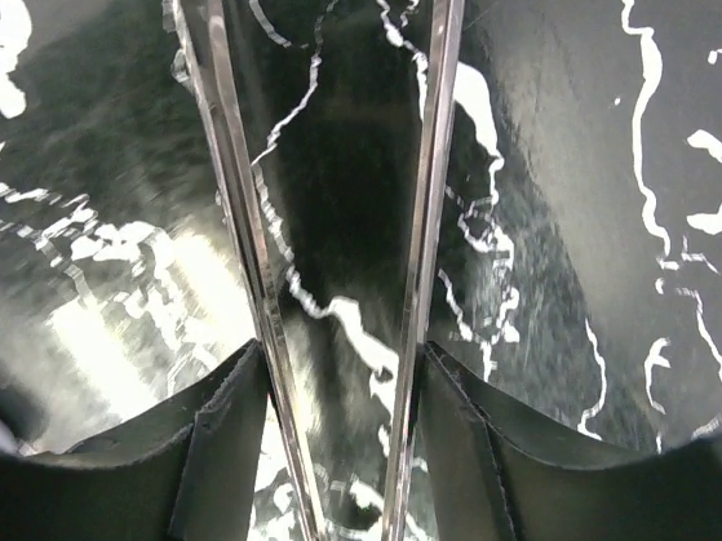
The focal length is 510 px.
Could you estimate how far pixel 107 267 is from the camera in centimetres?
15.3

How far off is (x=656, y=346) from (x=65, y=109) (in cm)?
18.9

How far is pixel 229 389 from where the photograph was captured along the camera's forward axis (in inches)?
4.03

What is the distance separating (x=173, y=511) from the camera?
0.218 ft

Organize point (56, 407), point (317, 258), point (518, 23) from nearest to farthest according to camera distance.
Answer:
point (518, 23) < point (317, 258) < point (56, 407)

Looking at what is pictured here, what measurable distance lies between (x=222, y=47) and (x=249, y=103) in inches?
0.60

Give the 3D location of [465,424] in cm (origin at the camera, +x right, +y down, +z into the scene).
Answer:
(1.8, 2.7, 8.7)

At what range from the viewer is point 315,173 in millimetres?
142

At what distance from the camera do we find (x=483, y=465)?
0.250 feet

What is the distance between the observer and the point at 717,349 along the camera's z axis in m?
0.16

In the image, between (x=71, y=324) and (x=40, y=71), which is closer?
(x=40, y=71)

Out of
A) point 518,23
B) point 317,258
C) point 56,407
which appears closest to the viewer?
point 518,23

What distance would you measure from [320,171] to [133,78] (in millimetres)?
55

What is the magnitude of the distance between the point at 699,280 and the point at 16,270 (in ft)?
0.69

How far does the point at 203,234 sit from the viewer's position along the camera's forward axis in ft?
0.49

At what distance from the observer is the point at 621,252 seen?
5.88 inches

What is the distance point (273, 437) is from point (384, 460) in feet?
0.13

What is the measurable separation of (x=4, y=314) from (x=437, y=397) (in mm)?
142

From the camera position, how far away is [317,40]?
0.424 feet

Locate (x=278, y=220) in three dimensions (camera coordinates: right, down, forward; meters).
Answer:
(-0.024, -0.015, 0.147)

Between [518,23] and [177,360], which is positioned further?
[177,360]

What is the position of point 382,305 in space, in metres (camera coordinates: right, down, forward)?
(0.007, 0.011, 0.157)

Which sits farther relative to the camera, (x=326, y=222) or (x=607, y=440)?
(x=607, y=440)
